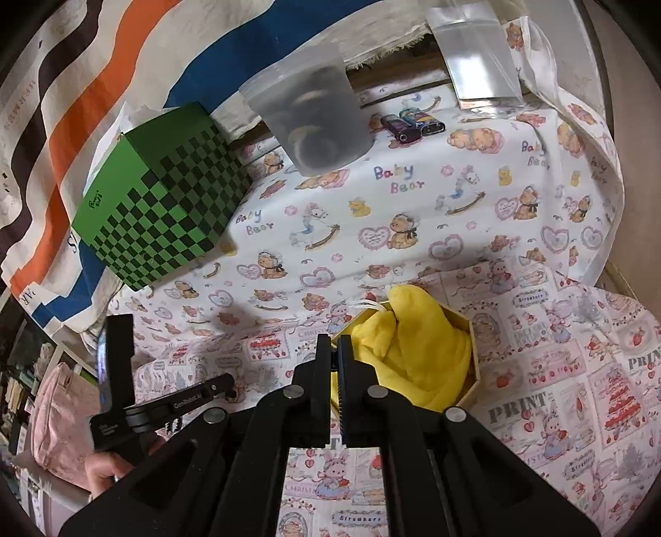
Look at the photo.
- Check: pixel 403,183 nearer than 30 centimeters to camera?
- Yep
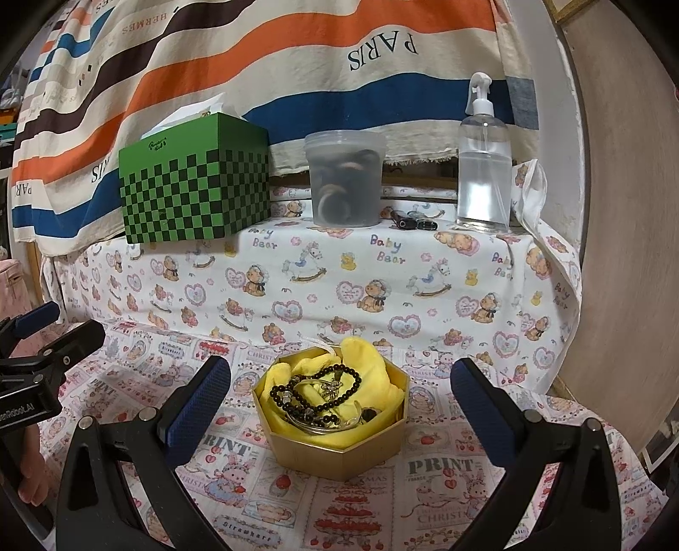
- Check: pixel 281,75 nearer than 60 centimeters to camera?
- Yep
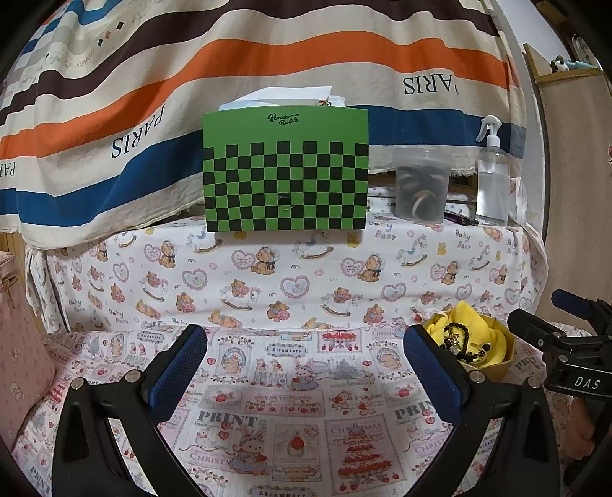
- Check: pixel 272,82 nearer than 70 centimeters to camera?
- Yep
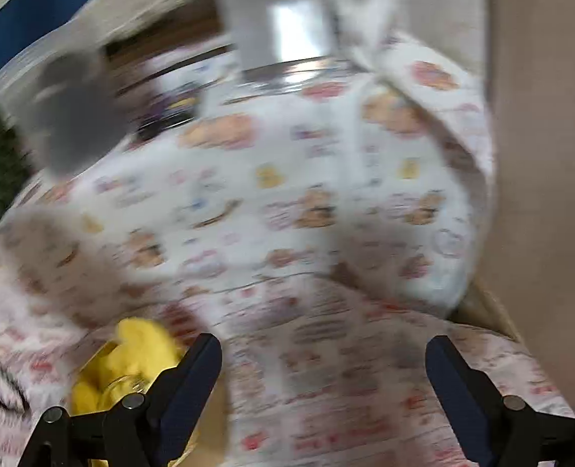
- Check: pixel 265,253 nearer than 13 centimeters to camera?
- Nope
